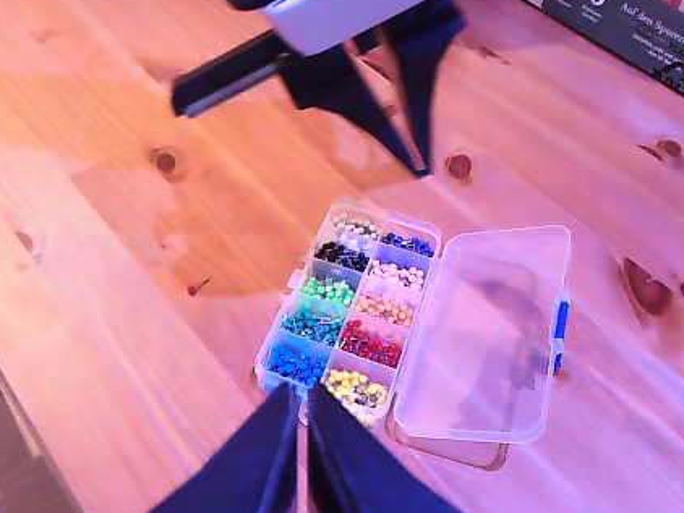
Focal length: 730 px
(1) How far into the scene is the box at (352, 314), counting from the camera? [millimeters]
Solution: 371 mm.
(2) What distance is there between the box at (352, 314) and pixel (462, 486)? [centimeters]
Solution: 10 cm.
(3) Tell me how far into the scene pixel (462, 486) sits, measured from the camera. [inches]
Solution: 13 in.
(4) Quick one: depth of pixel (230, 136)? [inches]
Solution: 18 in.
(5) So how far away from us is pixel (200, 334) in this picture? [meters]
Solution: 0.36 m.
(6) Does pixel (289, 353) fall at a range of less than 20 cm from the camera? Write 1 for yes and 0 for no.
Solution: 0
